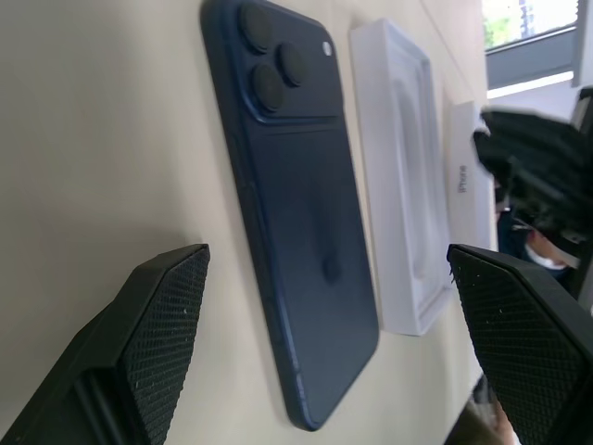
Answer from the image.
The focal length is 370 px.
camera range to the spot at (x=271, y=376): 12.0 centimetres
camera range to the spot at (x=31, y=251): 6.5 centimetres
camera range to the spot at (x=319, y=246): 13.7 centimetres
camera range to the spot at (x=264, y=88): 11.3 centimetres
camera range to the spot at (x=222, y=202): 10.8 centimetres
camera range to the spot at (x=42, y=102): 6.9 centimetres
